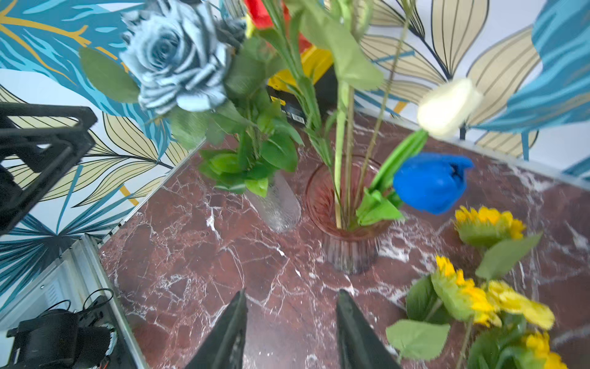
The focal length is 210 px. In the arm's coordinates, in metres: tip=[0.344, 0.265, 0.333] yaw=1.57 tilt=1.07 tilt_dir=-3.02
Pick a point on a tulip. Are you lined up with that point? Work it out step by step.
Tulip: at (429, 180)
Going straight down, the gripper lands at: (329, 323)
Gap right in the picture ≈ 0.082 m
Gap up in the picture ≈ 0.060 m
Picture right, in the arm's axes = (cos(yaw), sin(yaw)) = (cos(1.57), sin(1.57)) = (0.001, 1.000)
Picture up, in the arm's axes = (-sin(yaw), cos(yaw)) = (-1.000, 0.001)
Move = gap right · picture right + gap up · picture up = 0.082 · (0.001, 1.000) + 0.060 · (-1.000, 0.001) = (-0.060, 0.082) m
Goal = tip + move = (0.344, 0.265) + (-0.060, 0.082) = (0.284, 0.347) m
Length of the move = √((-0.060)² + 0.082²) = 0.102 m
Lined up (within 0.02 m)? 0.102 ≥ 0.02, so no
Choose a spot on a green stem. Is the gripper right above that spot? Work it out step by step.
Green stem: at (470, 323)
Going straight down, the gripper lands at: (329, 323)
Gap right in the picture ≈ 0.193 m
Gap up in the picture ≈ -0.001 m
Picture right, in the arm's axes = (cos(yaw), sin(yaw)) = (cos(1.57), sin(1.57)) = (0.001, 1.000)
Picture up, in the arm's axes = (-sin(yaw), cos(yaw)) = (-1.000, 0.001)
Move = gap right · picture right + gap up · picture up = 0.193 · (0.001, 1.000) + (-0.001) · (-1.000, 0.001) = (0.001, 0.193) m
Goal = tip + move = (0.344, 0.265) + (0.001, 0.193) = (0.345, 0.458) m
Length of the move = √(0.001² + 0.193²) = 0.193 m
Lined up (within 0.02 m)? 0.193 ≥ 0.02, so no
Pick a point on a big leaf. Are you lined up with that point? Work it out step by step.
Big leaf: at (418, 339)
Going straight down, the gripper lands at: (329, 323)
Gap right in the picture ≈ 0.124 m
Gap up in the picture ≈ -0.018 m
Picture right, in the arm's axes = (cos(yaw), sin(yaw)) = (cos(1.57), sin(1.57)) = (0.001, 1.000)
Picture up, in the arm's axes = (-sin(yaw), cos(yaw)) = (-1.000, 0.001)
Move = gap right · picture right + gap up · picture up = 0.124 · (0.001, 1.000) + (-0.018) · (-1.000, 0.001) = (0.018, 0.124) m
Goal = tip + move = (0.344, 0.265) + (0.018, 0.124) = (0.362, 0.389) m
Length of the move = √(0.018² + 0.124²) = 0.125 m
Lined up (within 0.02 m)? 0.125 ≥ 0.02, so no
